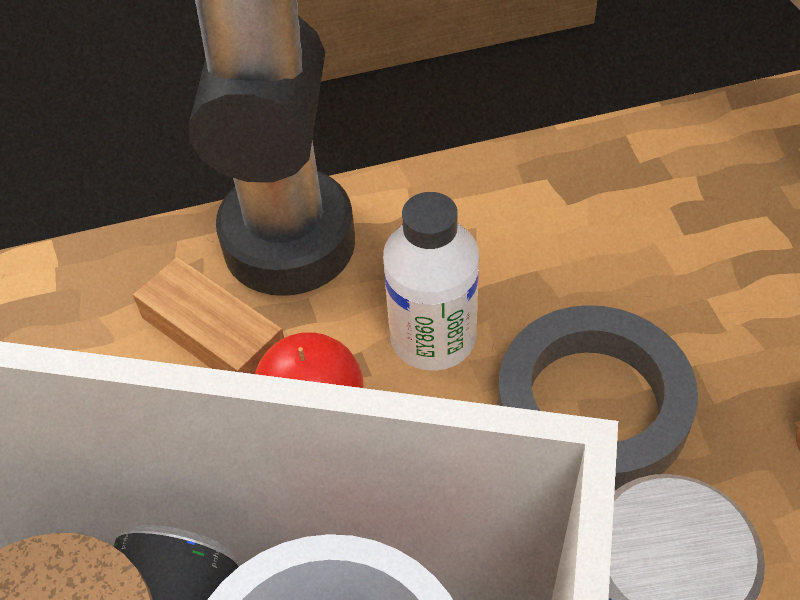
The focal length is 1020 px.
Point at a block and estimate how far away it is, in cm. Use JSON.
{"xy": [206, 319], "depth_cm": 62.5}
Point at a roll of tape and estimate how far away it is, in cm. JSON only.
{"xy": [622, 345], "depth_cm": 61.4}
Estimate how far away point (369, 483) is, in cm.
40.1
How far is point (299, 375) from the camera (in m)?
0.56
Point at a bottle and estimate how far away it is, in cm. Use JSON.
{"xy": [431, 284], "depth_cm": 56.1}
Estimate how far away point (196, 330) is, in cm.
62.1
